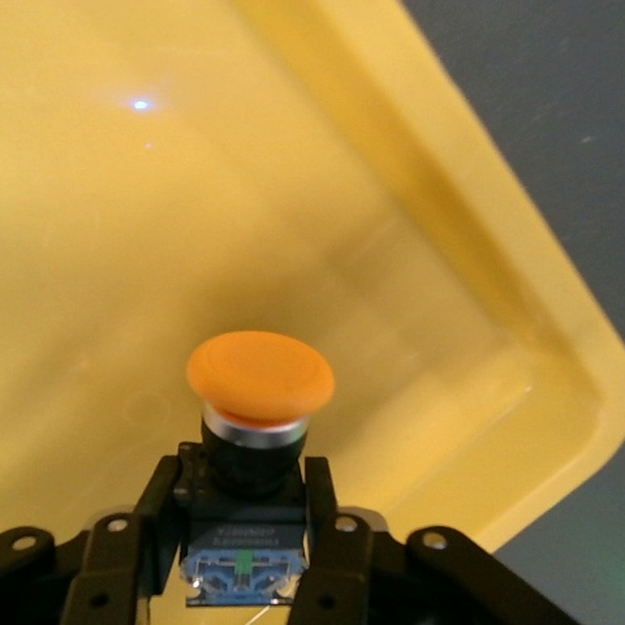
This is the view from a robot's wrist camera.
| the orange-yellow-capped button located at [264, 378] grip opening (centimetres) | 3.8 |
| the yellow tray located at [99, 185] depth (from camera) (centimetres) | 14.3 |
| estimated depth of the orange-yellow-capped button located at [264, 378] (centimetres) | 13.0 |
